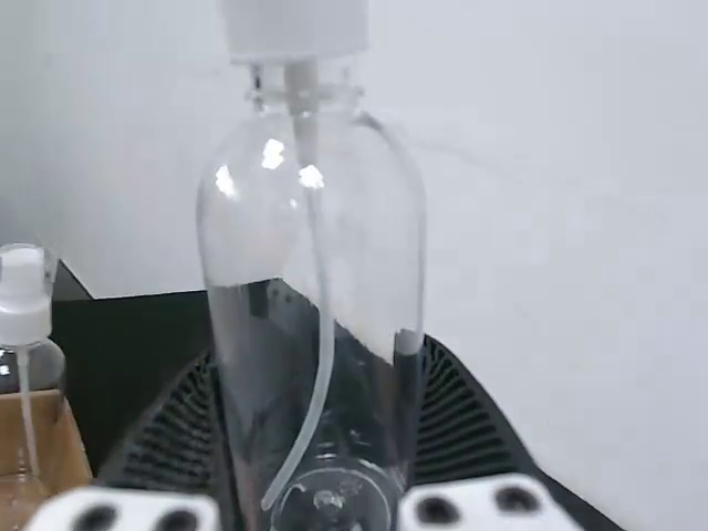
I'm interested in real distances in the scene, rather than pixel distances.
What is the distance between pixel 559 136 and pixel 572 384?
21.0 cm

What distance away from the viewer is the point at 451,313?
0.497 metres

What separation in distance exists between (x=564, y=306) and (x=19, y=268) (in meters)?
0.393

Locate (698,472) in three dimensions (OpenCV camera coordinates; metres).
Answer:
(0.260, 0.157, 0.370)

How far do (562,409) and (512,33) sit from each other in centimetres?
31.9

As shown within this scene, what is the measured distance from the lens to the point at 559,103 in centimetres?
39.5

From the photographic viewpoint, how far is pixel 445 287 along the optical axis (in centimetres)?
49.5

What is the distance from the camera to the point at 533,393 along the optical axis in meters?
0.458

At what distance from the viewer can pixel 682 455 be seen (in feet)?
1.240

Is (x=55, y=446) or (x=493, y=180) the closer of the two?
(x=55, y=446)

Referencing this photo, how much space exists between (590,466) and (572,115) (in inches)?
11.40

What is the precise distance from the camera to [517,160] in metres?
0.424

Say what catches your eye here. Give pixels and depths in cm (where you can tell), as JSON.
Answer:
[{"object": "clear bottle", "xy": [311, 310]}, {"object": "white wall", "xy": [575, 198], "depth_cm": 40.3}]

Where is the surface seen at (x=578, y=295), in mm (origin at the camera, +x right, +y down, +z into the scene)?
(193, 29, 423)

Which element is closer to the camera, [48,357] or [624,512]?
[48,357]

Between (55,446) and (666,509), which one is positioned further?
(666,509)

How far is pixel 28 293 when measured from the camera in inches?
9.08

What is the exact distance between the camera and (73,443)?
0.255 m
